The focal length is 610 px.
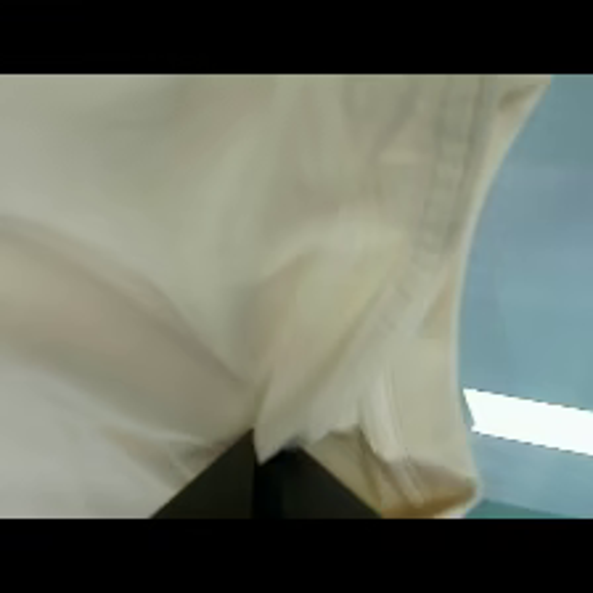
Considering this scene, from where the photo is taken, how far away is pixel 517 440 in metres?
0.222

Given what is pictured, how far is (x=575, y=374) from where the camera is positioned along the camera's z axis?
19.9cm

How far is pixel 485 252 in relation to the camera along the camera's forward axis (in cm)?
18.5

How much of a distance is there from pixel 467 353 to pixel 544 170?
2.55 inches

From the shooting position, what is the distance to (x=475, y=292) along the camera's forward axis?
0.193 m

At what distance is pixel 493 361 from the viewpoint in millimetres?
206

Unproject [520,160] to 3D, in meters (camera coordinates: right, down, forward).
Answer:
(0.072, -0.047, 0.168)

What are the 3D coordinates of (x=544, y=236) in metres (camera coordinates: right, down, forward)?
(0.084, -0.027, 0.178)

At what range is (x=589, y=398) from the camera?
203 mm

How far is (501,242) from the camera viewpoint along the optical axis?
0.182m

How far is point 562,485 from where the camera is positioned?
228 millimetres

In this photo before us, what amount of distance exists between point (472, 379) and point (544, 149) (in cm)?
8.1

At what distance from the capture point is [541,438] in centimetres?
21.9

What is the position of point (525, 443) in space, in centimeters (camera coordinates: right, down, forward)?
(9.8, 4.1, 22.2)

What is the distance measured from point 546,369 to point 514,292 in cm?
3.1

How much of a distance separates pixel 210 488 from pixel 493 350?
0.367ft

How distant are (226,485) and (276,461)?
22 millimetres

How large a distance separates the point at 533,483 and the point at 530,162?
12.6 centimetres
